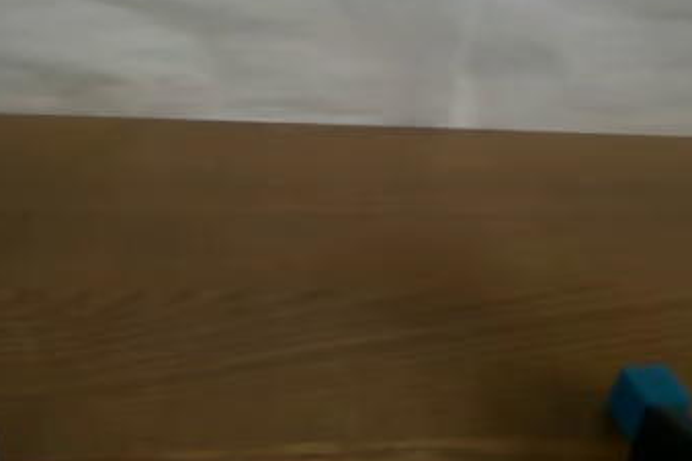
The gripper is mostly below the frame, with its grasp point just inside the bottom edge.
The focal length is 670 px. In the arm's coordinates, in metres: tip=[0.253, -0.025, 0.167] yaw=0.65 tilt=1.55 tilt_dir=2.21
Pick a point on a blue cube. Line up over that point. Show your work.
Blue cube: pixel (647, 388)
Where the gripper would land: below the image
Gap right in the image ≈ 0.178 m
Gap up in the image ≈ 0.190 m
Image right, in the arm's axes = (cos(yaw), sin(yaw)) = (cos(0.65), sin(0.65)) = (0.796, 0.605)
Image up, in the arm's axes = (-sin(yaw), cos(yaw)) = (-0.605, 0.796)
Move = gap right * image right + gap up * image up = 0.178 * (0.796, 0.605) + 0.190 * (-0.605, 0.796) = (0.027, 0.259) m
New position = tip + move = (0.253, -0.025) + (0.027, 0.259) = (0.280, 0.234) m
Distance to move = sqrt(0.027^2 + 0.259^2) = 0.260 m
Already lined up (within 0.02 m)? 0.260 >= 0.02, so no
